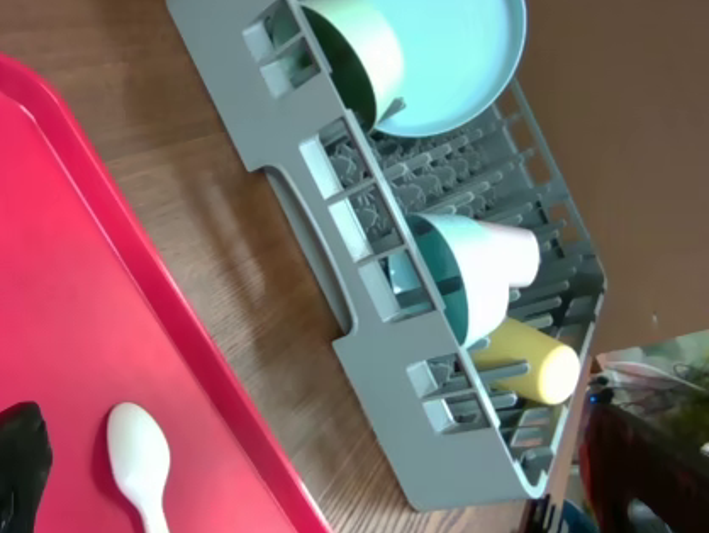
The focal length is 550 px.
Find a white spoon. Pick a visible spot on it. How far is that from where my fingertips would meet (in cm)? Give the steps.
Where the fingertips would meet: pixel (314, 430), depth: about 9.5 cm
White spoon: pixel (136, 437), depth: about 29.0 cm
Ahead = object depth - fingertip depth = 29.0 - 9.5 = 19.5 cm
Right of the fingertips: about -9.6 cm
Down from the fingertips: about 7.3 cm
Total distance = sqrt(ahead^2 + right^2 + down^2) = sqrt(19.5^2 + (-9.6)^2 + 7.3^2) = 22.9 cm
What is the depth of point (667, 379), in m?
2.14
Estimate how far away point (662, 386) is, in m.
2.16
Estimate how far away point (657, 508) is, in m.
0.07
